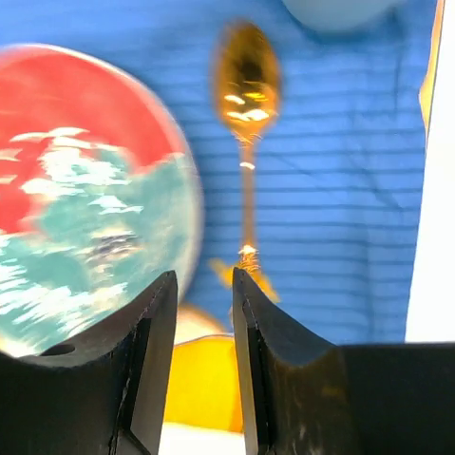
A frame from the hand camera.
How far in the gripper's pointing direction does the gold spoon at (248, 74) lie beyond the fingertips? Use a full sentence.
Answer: The forward distance from the fingertips along the tool axis to the gold spoon at (248, 74) is 141mm.
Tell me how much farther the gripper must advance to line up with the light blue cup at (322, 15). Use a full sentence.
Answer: Only counting the approach direction, the light blue cup at (322, 15) is forward of the fingertip plane by 161mm.
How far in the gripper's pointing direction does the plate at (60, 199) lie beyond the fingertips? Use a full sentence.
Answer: Projected onto the approach axis, the distance from the fingertips to the plate at (60, 199) comes to 113mm.
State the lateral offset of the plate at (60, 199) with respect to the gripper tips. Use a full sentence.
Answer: The side offset from the fingertips to the plate at (60, 199) works out to 109mm left.
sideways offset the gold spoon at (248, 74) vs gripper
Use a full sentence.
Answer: The arm's lateral step to align the jaws with the gold spoon at (248, 74) is 25mm right.
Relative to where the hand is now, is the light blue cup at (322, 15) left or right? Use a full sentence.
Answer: The light blue cup at (322, 15) lies to the gripper's right.
